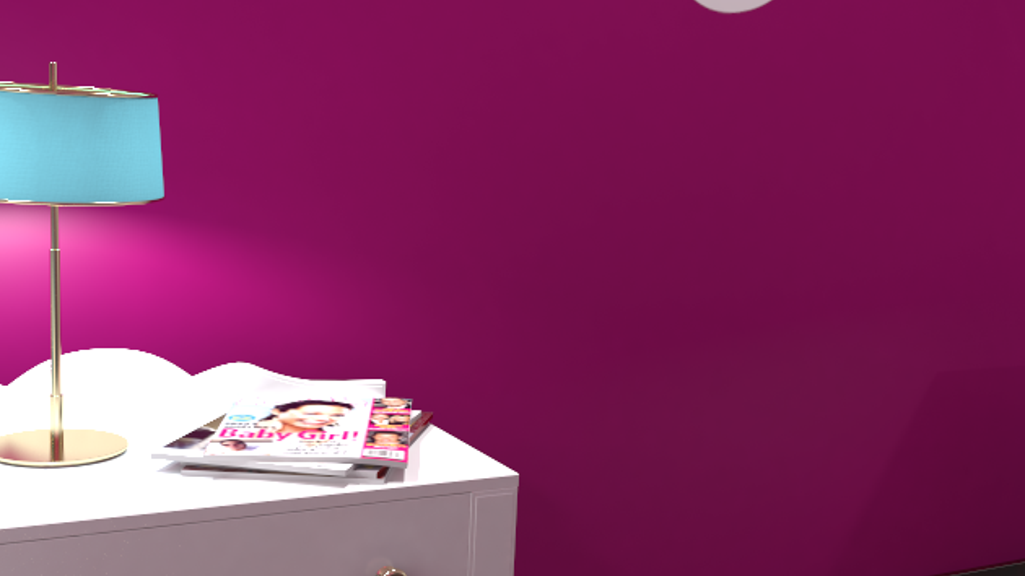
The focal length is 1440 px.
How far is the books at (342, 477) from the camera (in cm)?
175.2
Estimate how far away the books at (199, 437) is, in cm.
174.3
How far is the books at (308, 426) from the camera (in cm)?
175.2
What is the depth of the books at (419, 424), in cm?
176.1
